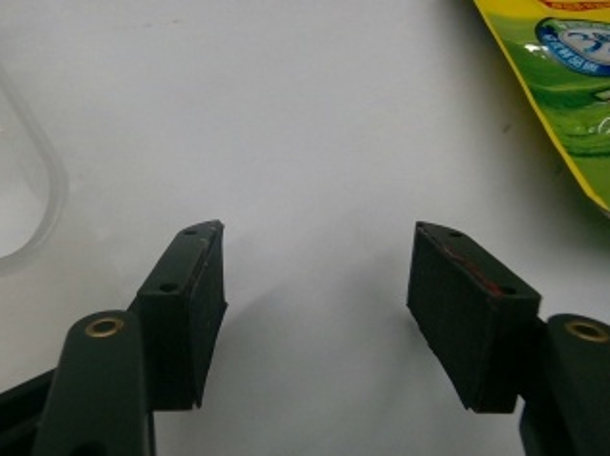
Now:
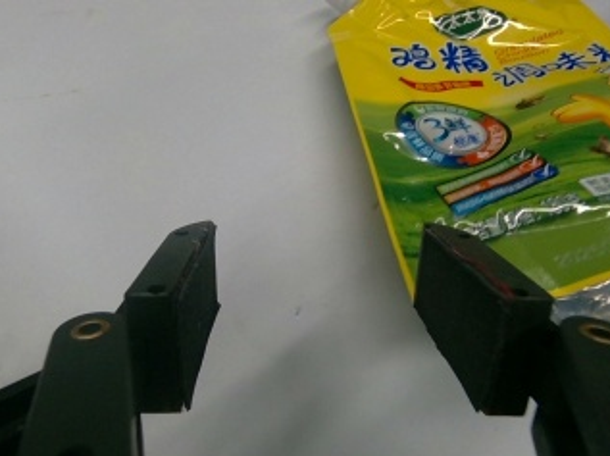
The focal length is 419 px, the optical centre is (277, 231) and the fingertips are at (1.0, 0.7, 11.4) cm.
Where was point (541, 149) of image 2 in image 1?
out of view
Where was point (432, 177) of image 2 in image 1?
[586, 86]
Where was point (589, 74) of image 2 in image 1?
out of view
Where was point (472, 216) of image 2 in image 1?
out of view
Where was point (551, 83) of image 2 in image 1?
out of view
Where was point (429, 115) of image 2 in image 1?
[573, 30]
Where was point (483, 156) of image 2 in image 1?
out of view
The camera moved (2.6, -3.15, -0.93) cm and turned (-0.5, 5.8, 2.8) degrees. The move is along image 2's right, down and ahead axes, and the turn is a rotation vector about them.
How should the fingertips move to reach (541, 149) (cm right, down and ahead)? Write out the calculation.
In image 1: out of view, so can't triangulate
Estimated depth ~ 14.3 cm
Right of the camera = (x - centre x) * depth / focal length = (541 - 277) * 14.3 / 419 = 9.0 cm
Down from the camera = (y - centre y) * depth / focal length = (149 - 231) * 14.3 / 419 = -2.8 cm
Offset = (right, down, depth) - fingertips = (9.0, -2.8, 14.3) - (1.0, 0.7, 11.4) = (8.0, -3.5, 2.9) cm
Between the fingers? no
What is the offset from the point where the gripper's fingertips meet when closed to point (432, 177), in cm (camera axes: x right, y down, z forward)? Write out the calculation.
In image 1: (586, 86)
Lens distortion: small
Corrected for the turn = (586, 86) rotated by (0.5, -5.8, -2.8) degrees = (519, 78)
Disparity in y = 78 - 177 = -99 px
Pixels from centre = 78 - 231 = -153 px
Depth = (focal length * move down - pixels from centre * move ahead) / disparity = (419 * (-3.15) - (-153) * (-0.93)) / (-99) = (-1319.85 - 142.29) / (-99) = -1462.14 / (-99) = 14.8 cm
Right of the camera = (x - centre x) * depth / focal length = (432 - 277) * 14.8 / 419 = 5.5 cm
Down from the camera = (y - centre y) * depth / focal length = (177 - 231) * 14.8 / 419 = -1.9 cm
Offset = (right, down, depth) - fingertips = (5.5, -1.9, 14.8) - (1.0, 0.7, 11.4) = (4.5, -2.6, 3.4) cm
Between the fingers? no
